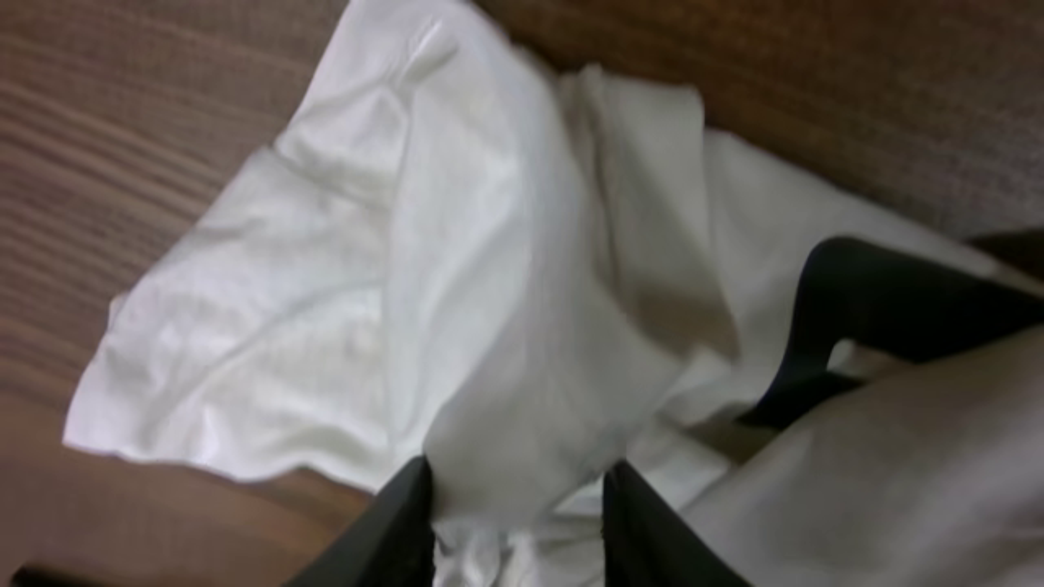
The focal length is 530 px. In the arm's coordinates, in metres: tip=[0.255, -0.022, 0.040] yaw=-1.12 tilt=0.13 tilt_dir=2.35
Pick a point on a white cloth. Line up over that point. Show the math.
White cloth: at (477, 282)
Going straight down, the gripper lands at: (543, 328)
Gap right in the image ~ -0.013 m
Gap up in the image ~ 0.023 m
Image right, in the arm's axes = (cos(yaw), sin(yaw)) = (cos(-1.12), sin(-1.12)) = (0.436, -0.900)
Image up, in the arm's axes = (-sin(yaw), cos(yaw)) = (0.900, 0.436)
Move = gap right * image right + gap up * image up = -0.013 * (0.436, -0.900) + 0.023 * (0.900, 0.436) = (0.015, 0.022) m
New position = tip + move = (0.255, -0.022) + (0.015, 0.022) = (0.270, 0.000) m
Distance to move = sqrt(0.015**2 + 0.022**2) = 0.027 m
Already lined up (within 0.02 m)? 0.027 >= 0.02, so no
